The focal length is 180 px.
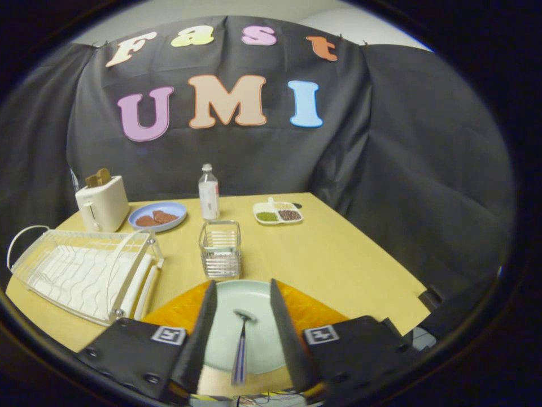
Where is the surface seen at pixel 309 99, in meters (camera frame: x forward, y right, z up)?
(0.809, 0.217, 0.622)

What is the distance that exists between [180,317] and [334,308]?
315 millimetres

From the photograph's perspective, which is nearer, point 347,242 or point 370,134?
point 347,242

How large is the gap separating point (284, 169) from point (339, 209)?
1.477ft

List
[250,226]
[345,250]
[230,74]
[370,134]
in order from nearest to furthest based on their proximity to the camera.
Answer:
[345,250]
[250,226]
[230,74]
[370,134]

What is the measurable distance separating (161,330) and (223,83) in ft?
3.183

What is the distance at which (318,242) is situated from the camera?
493 mm

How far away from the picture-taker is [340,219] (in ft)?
2.030

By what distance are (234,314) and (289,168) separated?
783mm

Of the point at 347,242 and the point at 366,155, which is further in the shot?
the point at 366,155

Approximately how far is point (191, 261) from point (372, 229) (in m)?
0.963

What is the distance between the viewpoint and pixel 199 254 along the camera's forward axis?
426 millimetres

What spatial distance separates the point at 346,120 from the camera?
888 millimetres

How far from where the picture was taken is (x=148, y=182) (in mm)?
766

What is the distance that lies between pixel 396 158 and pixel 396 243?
517mm

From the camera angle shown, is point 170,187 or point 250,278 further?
point 170,187

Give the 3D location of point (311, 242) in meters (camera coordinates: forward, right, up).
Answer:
(0.491, 0.113, -0.122)

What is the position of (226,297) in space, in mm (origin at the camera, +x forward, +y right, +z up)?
(293, -78, -198)

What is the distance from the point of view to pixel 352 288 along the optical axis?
0.331 meters

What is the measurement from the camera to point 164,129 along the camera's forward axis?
69.6cm

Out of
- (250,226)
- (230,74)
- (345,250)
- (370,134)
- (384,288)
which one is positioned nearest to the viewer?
(384,288)

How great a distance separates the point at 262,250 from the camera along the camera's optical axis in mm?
457

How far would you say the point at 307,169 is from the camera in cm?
91.0
